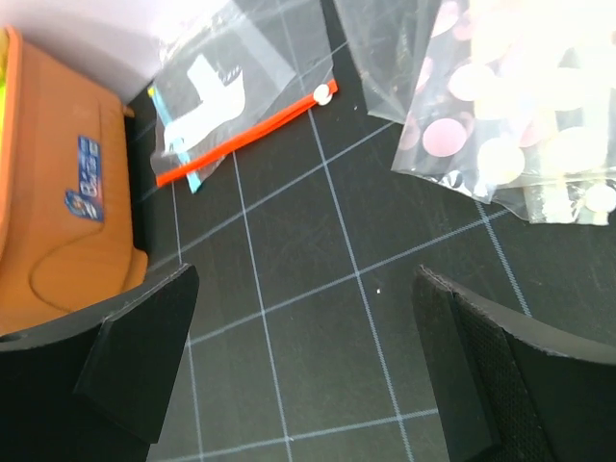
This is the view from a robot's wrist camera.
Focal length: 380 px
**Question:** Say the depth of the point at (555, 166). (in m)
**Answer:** about 0.220 metres

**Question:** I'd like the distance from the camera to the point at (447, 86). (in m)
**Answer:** about 0.252 metres

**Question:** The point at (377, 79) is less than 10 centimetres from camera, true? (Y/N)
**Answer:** N

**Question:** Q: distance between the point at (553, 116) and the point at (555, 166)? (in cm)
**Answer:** about 3.1 centimetres

